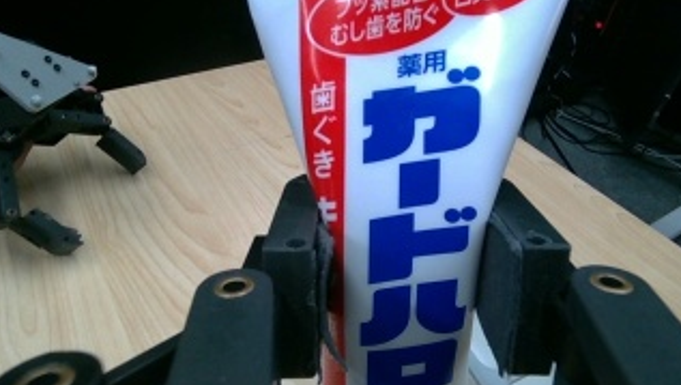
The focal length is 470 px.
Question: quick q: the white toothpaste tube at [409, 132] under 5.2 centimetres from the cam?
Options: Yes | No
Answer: No

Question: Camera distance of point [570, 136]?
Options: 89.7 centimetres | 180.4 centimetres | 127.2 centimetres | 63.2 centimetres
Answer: 180.4 centimetres

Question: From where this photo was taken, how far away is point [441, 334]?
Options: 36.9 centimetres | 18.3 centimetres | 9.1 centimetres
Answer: 9.1 centimetres

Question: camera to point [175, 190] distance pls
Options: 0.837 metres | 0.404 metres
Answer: 0.404 metres

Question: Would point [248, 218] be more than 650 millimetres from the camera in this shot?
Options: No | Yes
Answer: No

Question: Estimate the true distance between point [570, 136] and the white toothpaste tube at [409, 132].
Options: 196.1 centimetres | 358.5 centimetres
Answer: 196.1 centimetres

